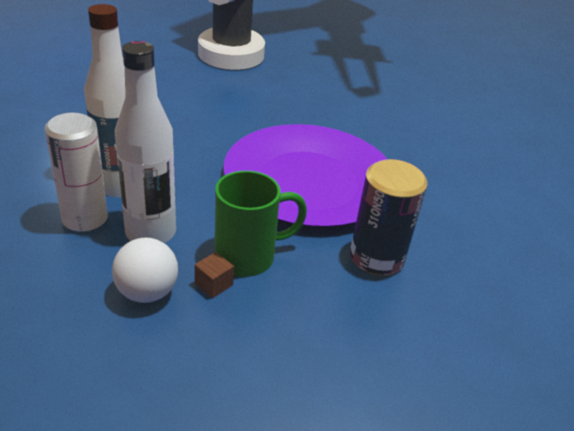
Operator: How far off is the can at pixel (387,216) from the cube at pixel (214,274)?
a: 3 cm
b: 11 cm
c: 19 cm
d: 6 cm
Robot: c
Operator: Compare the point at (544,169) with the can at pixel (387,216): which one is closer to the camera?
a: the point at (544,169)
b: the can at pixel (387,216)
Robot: b
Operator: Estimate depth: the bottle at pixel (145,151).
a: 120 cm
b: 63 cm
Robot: b
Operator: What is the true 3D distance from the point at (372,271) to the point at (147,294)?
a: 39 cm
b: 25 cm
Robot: b
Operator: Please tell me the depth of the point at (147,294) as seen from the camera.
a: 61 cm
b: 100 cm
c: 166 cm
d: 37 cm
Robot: a
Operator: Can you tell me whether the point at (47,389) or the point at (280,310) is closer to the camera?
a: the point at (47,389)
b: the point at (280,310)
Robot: a
